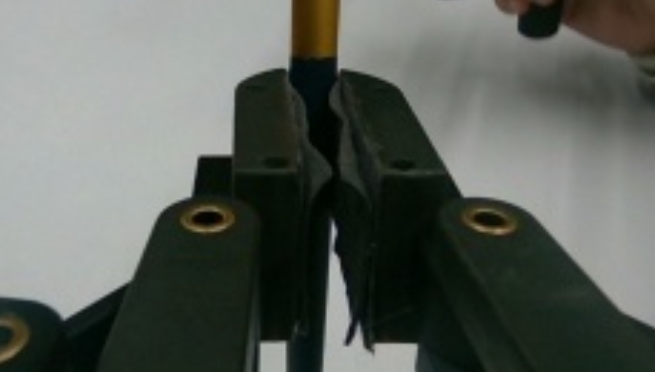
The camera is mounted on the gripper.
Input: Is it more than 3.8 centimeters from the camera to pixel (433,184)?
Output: yes
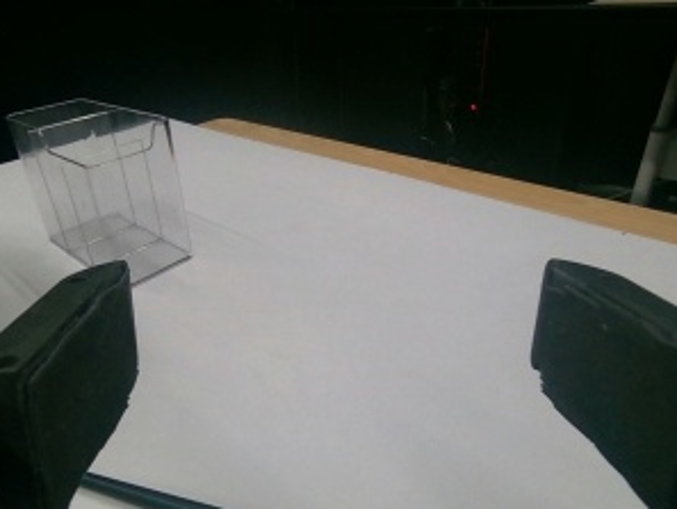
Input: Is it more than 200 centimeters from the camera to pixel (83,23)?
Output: no
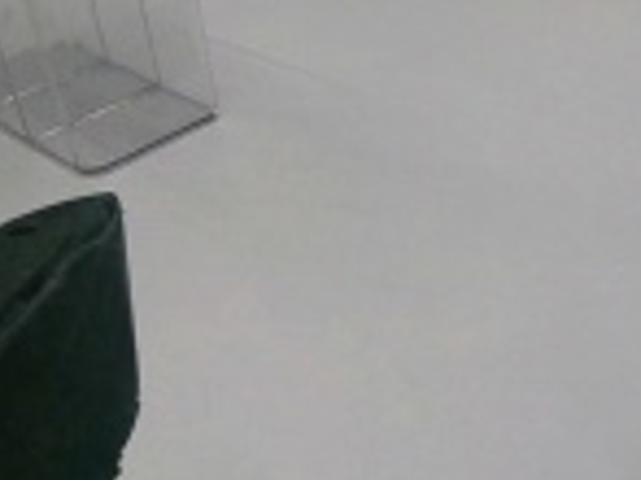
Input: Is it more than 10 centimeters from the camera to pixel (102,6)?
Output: yes
